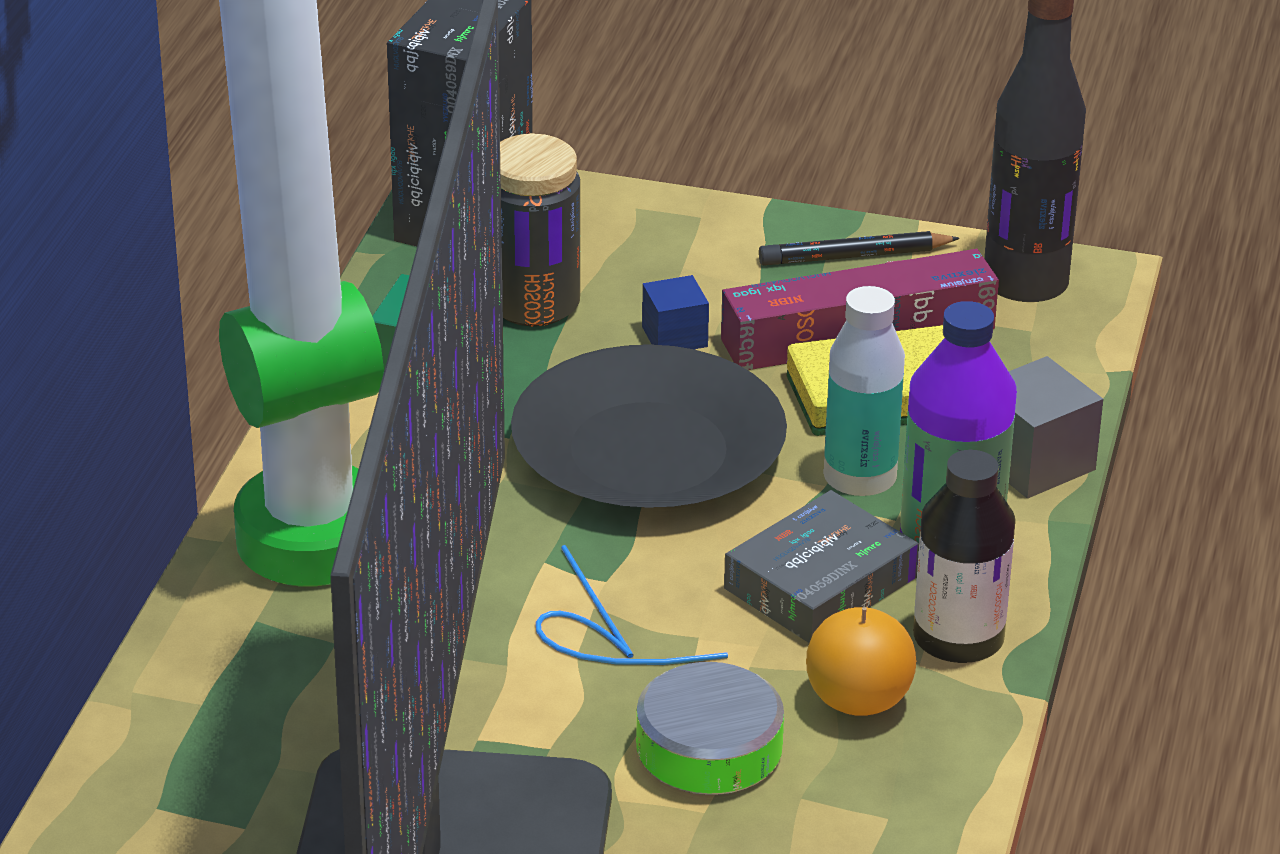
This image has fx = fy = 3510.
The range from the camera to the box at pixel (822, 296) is 7.7 ft.
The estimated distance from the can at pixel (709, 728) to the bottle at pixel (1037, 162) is 1.8 ft.
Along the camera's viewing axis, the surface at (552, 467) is 7.3 ft out.
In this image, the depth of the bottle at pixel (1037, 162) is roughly 7.7 ft.
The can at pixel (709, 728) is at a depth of 6.6 ft.
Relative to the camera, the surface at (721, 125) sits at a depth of 13.1 ft.
